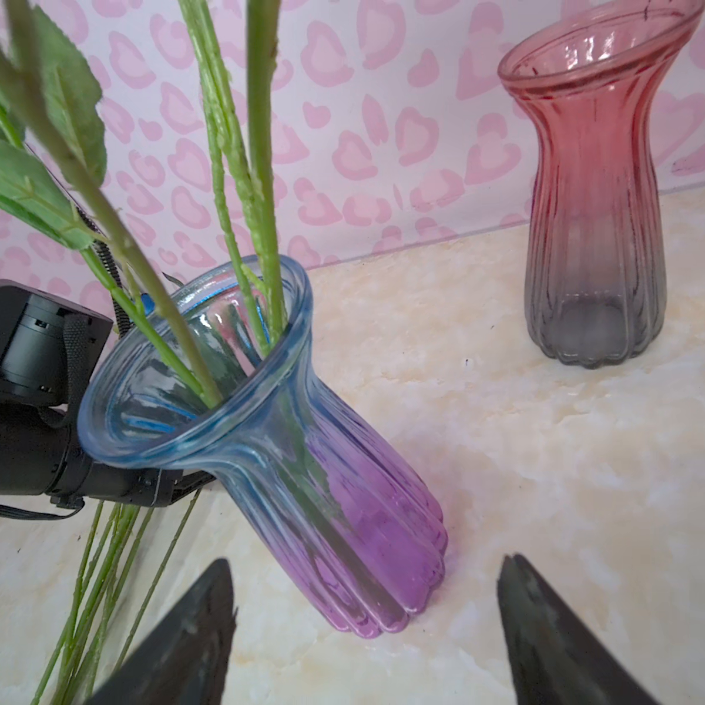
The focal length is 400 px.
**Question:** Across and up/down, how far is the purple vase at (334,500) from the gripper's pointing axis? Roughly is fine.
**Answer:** Left 0.01 metres, then down 0.05 metres

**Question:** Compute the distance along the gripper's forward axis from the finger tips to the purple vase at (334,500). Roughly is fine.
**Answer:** 0.08 metres

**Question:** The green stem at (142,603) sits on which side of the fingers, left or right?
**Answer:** Left

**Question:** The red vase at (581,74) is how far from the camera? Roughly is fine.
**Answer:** 0.19 metres

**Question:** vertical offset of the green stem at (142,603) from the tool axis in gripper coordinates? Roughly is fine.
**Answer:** Down 0.26 metres

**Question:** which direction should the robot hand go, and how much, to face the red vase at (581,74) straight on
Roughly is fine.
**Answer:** Right 0.11 metres, then up 0.12 metres

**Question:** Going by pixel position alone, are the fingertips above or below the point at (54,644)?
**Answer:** Above

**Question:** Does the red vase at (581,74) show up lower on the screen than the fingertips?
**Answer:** No

